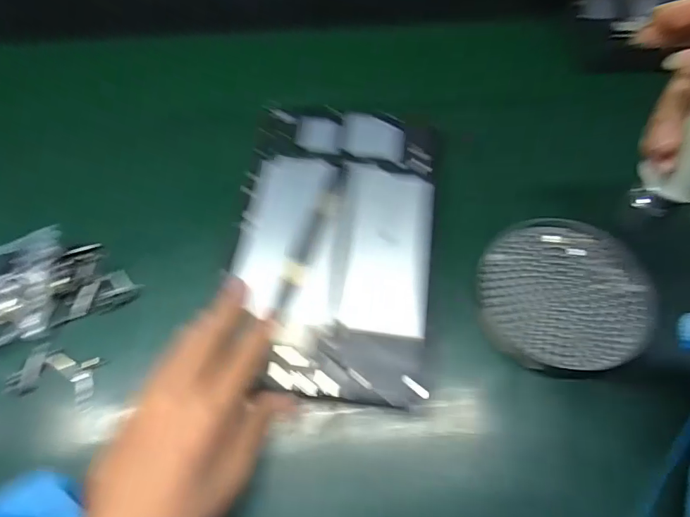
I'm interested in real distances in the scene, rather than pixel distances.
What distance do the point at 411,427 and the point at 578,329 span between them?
0.138 meters

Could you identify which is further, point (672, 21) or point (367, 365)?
point (367, 365)

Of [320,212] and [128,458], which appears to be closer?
[128,458]

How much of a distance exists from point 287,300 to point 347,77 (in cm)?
34.6

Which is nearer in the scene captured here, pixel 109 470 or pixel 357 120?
pixel 109 470

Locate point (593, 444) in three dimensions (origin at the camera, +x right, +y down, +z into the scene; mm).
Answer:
(172, 129, 314)

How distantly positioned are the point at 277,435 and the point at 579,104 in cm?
42.8

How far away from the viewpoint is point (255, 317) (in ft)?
1.036

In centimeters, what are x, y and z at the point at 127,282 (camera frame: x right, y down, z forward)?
(-17.2, 1.9, 35.8)

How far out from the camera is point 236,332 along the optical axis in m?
0.303

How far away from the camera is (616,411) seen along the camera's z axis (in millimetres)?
312

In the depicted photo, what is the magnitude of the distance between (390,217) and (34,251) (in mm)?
279

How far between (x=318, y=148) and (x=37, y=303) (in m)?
0.247

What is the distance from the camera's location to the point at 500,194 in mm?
496

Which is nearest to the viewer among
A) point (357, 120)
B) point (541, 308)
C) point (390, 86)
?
point (541, 308)

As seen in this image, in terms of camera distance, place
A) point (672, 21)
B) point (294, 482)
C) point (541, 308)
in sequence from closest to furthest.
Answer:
point (672, 21), point (294, 482), point (541, 308)

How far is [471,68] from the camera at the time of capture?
0.526 metres

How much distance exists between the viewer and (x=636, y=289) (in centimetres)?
33.3

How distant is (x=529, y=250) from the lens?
0.352m

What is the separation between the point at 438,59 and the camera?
0.539 m

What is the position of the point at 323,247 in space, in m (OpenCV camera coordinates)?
(-0.016, -0.008, 0.343)

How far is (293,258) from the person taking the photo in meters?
0.339

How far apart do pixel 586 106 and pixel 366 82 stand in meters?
0.246
